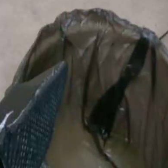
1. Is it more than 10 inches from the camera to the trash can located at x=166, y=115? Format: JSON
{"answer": true}
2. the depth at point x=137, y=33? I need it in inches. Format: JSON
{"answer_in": 13.3}
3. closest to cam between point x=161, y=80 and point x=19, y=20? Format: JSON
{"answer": "point x=161, y=80"}
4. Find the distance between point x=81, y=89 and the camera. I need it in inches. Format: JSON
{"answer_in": 15.6}
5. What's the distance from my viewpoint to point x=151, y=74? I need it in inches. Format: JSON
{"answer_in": 14.0}
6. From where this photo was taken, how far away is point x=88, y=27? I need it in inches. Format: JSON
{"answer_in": 12.6}
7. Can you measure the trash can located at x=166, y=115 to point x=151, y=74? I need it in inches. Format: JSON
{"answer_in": 2.3}
